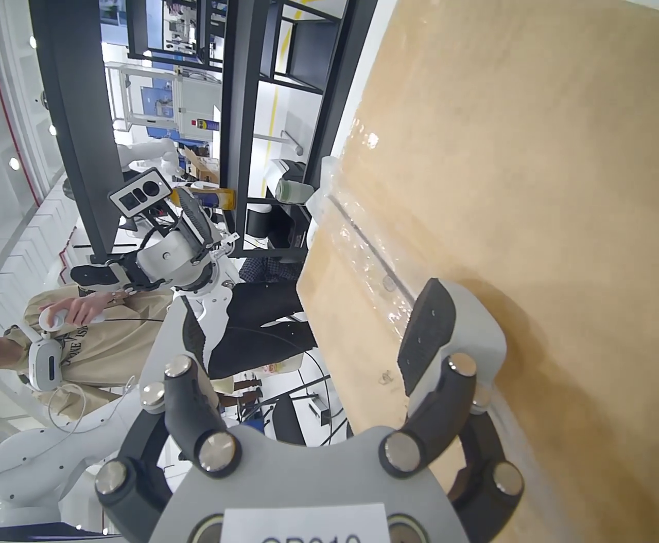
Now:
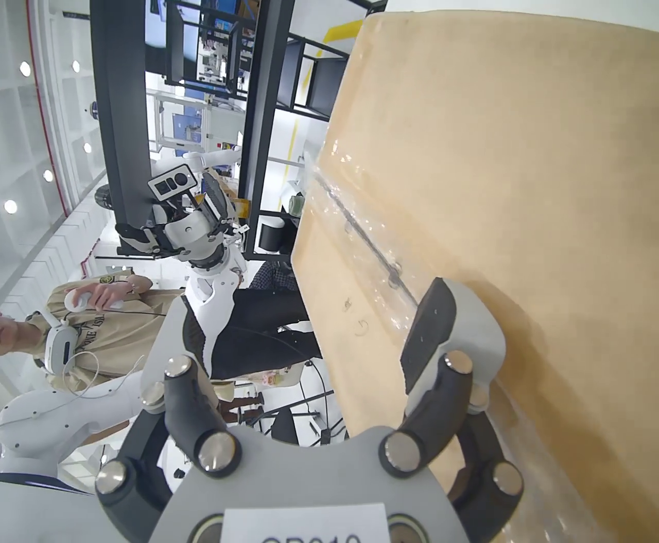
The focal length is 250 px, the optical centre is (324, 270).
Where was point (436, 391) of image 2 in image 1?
on the gripper
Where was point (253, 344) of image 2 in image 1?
[250, 342]
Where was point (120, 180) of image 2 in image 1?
[83, 182]
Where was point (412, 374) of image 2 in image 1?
on the gripper
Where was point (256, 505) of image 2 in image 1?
on the gripper
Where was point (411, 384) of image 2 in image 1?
on the gripper
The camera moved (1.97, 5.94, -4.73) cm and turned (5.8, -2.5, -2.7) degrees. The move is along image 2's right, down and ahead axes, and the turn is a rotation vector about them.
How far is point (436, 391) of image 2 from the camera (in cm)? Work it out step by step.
In image 1: it moves with the camera, so can't triangulate
Depth ≈ 6.5 cm
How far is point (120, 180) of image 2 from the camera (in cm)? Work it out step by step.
In image 1: (83, 182)
Lens distortion: too large to triangulate
Depth ≈ 54.3 cm
